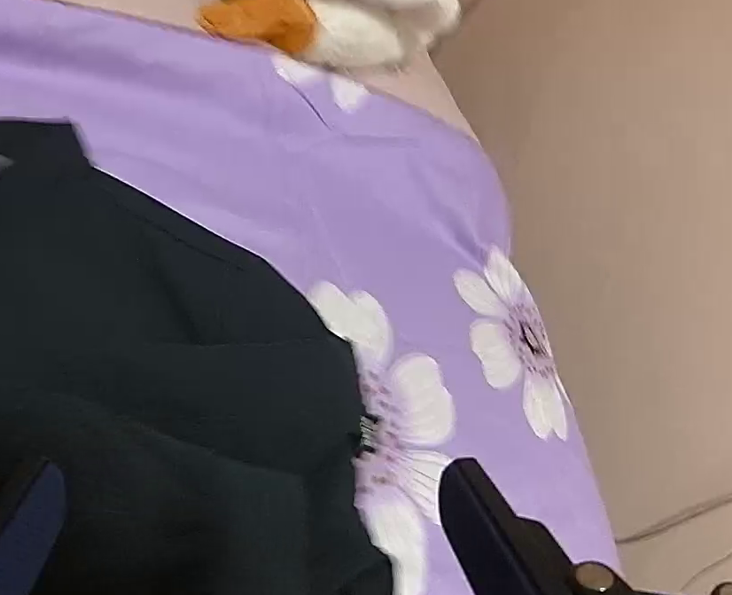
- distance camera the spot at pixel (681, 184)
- Approx. 91.0 cm
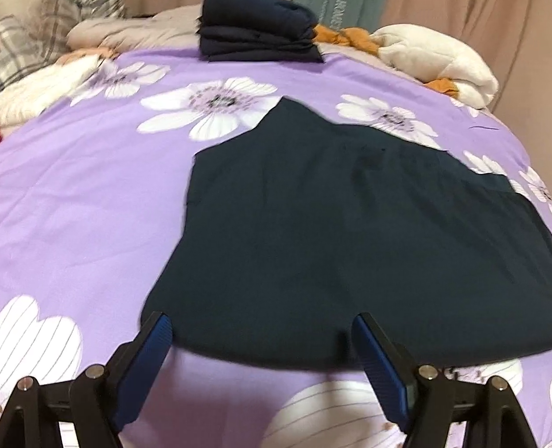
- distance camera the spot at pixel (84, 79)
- Approx. 38.6 cm
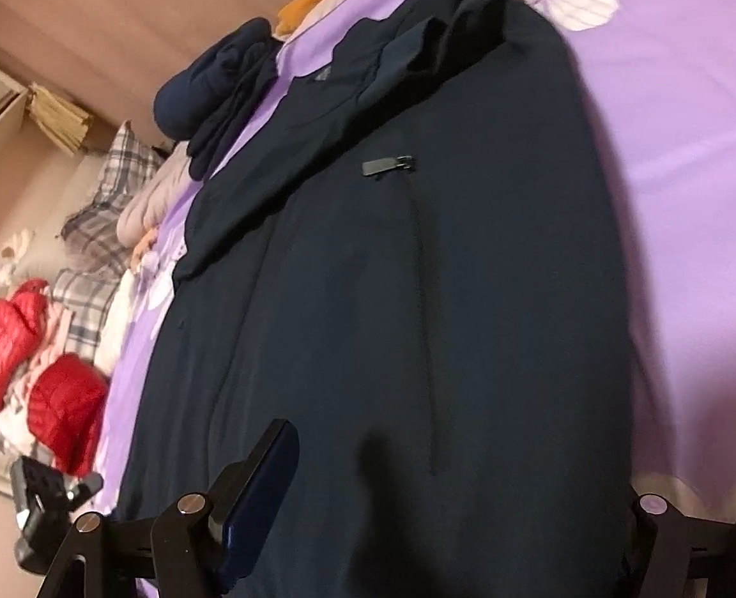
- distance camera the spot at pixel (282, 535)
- Approx. 15.7 cm
